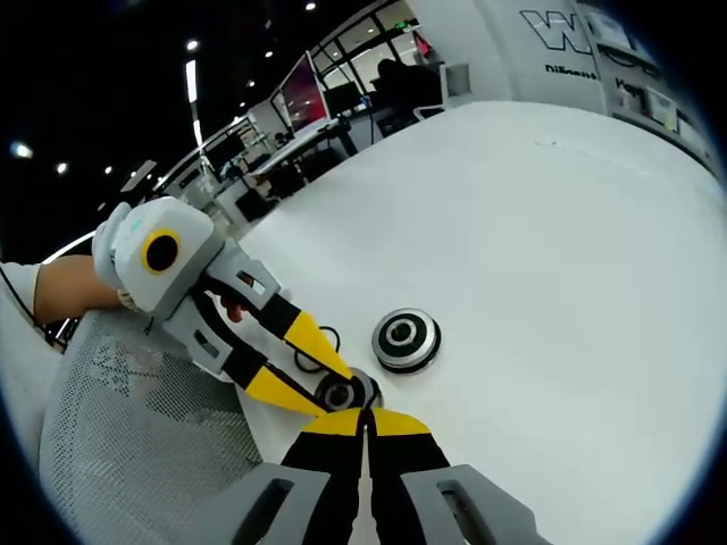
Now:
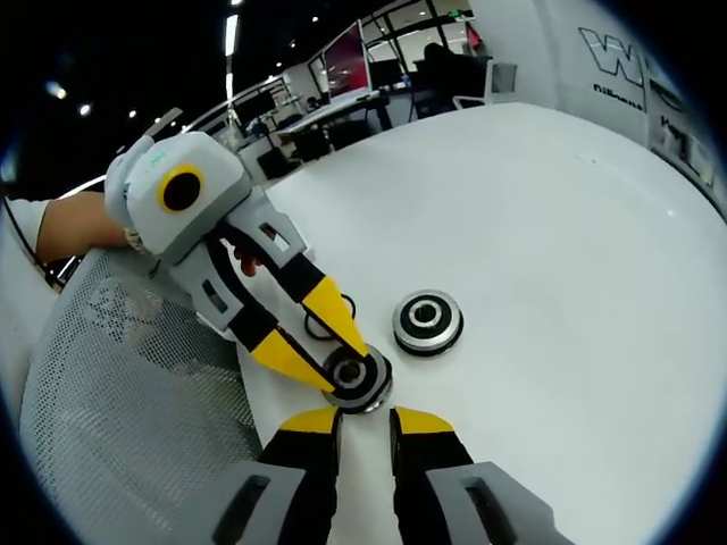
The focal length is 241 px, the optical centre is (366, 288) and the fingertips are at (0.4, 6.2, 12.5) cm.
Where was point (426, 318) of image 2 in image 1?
[403, 336]
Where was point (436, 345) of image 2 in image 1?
[416, 360]
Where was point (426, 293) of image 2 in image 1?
[400, 312]
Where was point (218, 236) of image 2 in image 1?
[202, 289]
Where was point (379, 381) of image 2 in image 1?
[367, 400]
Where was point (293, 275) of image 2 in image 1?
[272, 314]
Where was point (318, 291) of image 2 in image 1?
[297, 325]
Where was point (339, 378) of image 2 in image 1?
[330, 403]
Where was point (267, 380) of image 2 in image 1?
[266, 413]
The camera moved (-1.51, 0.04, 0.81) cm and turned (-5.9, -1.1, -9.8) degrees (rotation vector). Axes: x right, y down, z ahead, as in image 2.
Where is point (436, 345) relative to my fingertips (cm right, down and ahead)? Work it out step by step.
Same point in image 1: (416, 360)
Lens distortion: too large to triangulate
Depth ≈ 13.1 cm
Right of the camera ≈ 4.0 cm
Down from the camera ≈ 3.3 cm
Offset = (right, down, depth) − fingertips = (4.0, 3.3, 13.1) − (0.4, 6.2, 12.5) = (3.6, -2.9, 0.6) cm
Between the fingers? no
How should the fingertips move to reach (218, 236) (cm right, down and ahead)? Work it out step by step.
Same point in image 1: (202, 289)
Lens distortion: too large to triangulate
Depth ≈ 13.8 cm
Right of the camera ≈ -10.0 cm
Down from the camera ≈ -3.5 cm
Offset = (right, down, depth) − fingertips = (-10.0, -3.5, 13.8) − (0.4, 6.2, 12.5) = (-10.4, -9.7, 1.3) cm
Between the fingers? no
